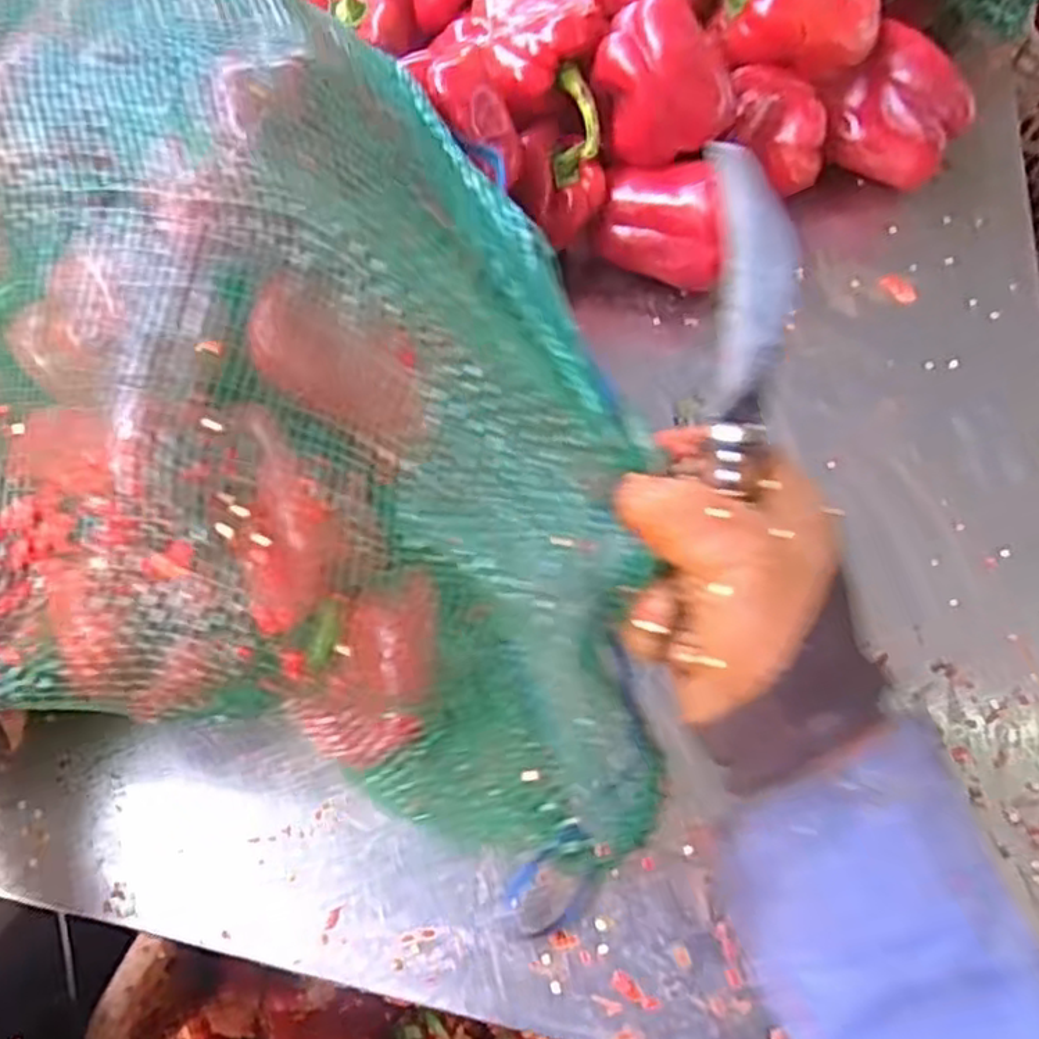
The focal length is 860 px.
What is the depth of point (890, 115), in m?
0.59
